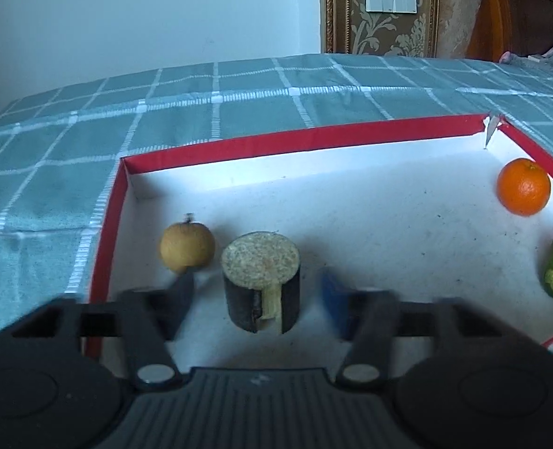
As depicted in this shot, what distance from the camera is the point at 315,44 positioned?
2.387ft

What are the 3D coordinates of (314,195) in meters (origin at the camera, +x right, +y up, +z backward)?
(0.026, 0.019, -0.233)

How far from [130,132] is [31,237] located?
0.538 ft

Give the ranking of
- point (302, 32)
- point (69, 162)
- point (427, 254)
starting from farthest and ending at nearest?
point (302, 32) → point (69, 162) → point (427, 254)

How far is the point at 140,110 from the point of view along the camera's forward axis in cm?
37.0

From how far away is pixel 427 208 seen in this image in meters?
0.225

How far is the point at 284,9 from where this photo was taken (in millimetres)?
705

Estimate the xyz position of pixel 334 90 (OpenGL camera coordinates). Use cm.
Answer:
(7.1, 16.0, -39.7)

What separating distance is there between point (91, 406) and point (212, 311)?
0.391 feet

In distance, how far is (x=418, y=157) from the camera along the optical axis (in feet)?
0.874

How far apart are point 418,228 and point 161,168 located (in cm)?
17.3

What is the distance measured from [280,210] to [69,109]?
1.160 feet

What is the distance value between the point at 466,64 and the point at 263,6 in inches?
18.12

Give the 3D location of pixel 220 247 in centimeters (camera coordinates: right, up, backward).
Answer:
(-3.2, -1.3, -19.9)

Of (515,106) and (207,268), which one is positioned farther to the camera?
(515,106)

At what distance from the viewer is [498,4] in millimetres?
773

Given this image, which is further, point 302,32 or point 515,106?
point 302,32

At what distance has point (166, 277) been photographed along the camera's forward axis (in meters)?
0.183

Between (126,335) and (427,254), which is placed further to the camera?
(427,254)

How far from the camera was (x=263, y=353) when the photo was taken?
0.151 m

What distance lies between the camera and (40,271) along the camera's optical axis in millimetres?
185

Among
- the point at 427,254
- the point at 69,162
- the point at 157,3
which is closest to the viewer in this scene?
the point at 427,254

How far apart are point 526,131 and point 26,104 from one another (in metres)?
0.716
